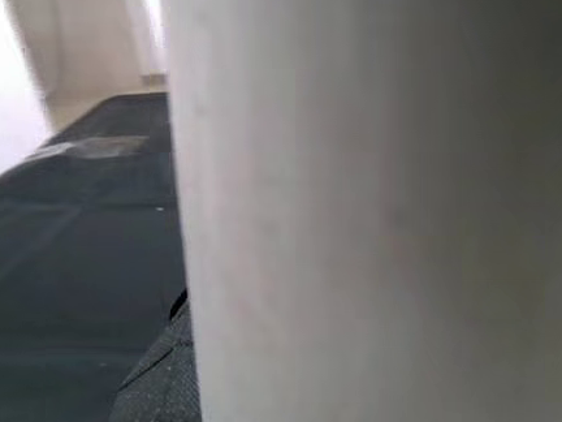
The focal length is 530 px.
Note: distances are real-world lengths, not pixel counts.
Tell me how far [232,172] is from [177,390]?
0.032 m

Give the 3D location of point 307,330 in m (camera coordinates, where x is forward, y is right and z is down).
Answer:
(0.050, 0.002, 0.011)

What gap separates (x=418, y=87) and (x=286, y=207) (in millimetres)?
15

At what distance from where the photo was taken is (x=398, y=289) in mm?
46

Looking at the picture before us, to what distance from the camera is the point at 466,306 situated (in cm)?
4.6

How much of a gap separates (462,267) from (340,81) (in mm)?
19

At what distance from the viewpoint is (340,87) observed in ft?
0.136

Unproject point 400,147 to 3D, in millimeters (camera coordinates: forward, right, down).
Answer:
(42, 9, -5)

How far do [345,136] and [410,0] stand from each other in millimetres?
11

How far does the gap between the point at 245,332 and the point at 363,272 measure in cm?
1.5

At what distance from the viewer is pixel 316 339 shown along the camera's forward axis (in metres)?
0.050

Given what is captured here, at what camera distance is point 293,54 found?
42mm

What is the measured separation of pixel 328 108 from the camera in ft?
0.139

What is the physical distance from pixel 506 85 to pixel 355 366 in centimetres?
2.9

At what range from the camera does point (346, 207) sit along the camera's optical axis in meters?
0.045

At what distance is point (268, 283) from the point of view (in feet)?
0.166

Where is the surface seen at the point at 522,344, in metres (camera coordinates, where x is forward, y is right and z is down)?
(0.048, 0.022, 0.012)

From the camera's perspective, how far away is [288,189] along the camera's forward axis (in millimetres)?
46
